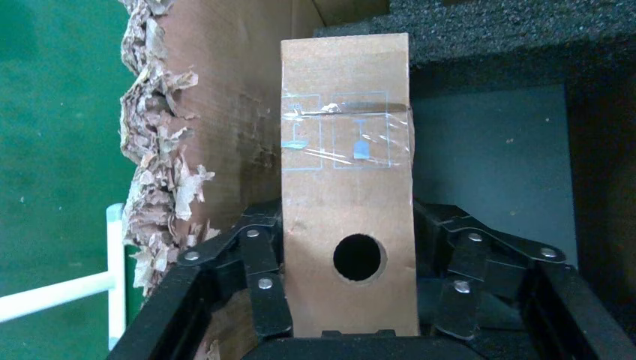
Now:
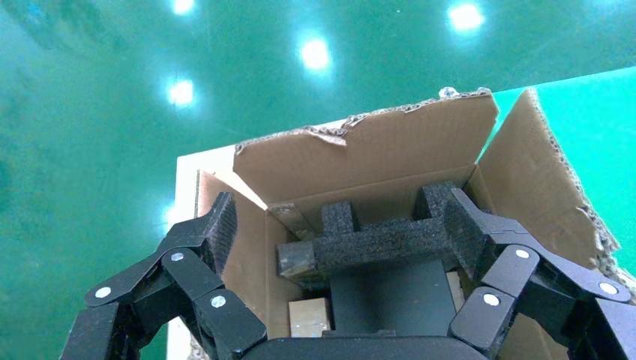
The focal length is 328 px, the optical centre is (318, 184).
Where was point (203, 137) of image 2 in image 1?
out of view
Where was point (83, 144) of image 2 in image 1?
out of view
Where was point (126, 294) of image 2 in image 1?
on the gripper
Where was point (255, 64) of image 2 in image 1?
out of view
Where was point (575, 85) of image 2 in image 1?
out of view
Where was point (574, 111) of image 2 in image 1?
out of view
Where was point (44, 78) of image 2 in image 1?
out of view
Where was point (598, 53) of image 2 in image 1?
out of view
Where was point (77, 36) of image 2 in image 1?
out of view
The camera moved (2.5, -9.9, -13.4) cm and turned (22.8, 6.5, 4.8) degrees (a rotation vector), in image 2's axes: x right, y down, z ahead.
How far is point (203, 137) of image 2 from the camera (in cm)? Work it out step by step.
Same point in image 1: out of view, so can't triangulate
Estimated depth ≈ 52.5 cm
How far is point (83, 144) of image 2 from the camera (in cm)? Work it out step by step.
Same point in image 1: out of view, so can't triangulate
Estimated depth ≈ 56.2 cm
